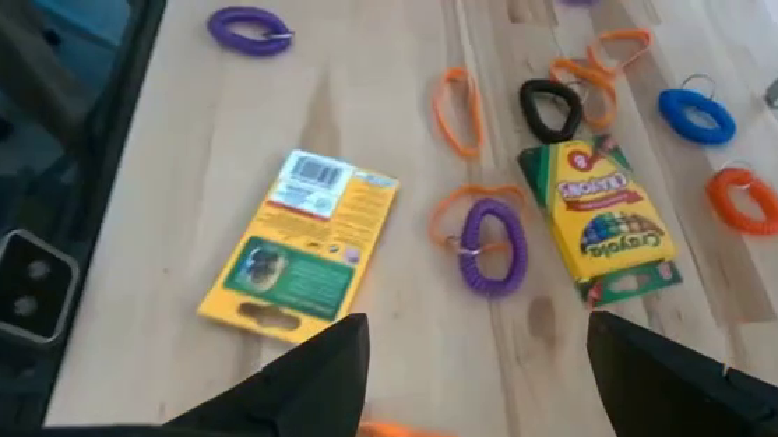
jaw tips to the flat crayon box at [303, 245] forward along the gripper's pointing direction: 5.6 in
lateral move to align with the flat crayon box at [303, 245]: left by 3.6 in
